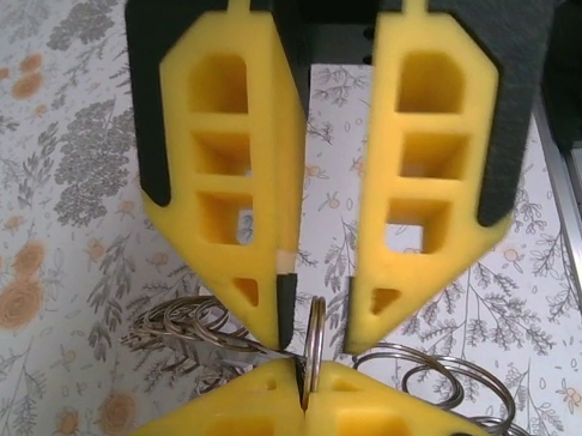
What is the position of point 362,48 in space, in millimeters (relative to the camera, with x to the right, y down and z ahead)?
(19, -46, 125)

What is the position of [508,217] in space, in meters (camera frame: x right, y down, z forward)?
(0.037, 0.000, 0.078)

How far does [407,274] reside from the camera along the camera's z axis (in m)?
0.082

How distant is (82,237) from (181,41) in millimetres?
378

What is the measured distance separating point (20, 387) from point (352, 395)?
1.211 ft

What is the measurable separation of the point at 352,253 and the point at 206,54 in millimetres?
285

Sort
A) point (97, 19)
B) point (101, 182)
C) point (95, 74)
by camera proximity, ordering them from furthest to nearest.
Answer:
1. point (97, 19)
2. point (95, 74)
3. point (101, 182)

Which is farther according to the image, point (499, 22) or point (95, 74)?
point (95, 74)

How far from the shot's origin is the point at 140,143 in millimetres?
84

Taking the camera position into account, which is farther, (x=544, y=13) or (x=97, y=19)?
(x=97, y=19)

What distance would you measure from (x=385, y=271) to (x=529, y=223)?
0.297 m

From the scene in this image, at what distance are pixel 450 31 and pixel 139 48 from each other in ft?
0.171

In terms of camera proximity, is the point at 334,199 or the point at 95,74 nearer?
the point at 334,199

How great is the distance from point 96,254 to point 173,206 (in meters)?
0.350

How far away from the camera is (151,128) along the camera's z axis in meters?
0.083

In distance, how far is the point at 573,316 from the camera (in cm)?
29.8

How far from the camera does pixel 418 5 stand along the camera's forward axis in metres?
0.072

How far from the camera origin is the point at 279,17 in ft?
0.271

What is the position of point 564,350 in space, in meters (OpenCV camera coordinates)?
(0.172, 0.083, 0.290)

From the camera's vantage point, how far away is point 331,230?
0.366 metres

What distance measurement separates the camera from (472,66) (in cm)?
7.3

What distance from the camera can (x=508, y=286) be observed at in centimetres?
31.6

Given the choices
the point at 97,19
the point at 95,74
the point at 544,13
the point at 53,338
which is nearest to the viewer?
the point at 544,13
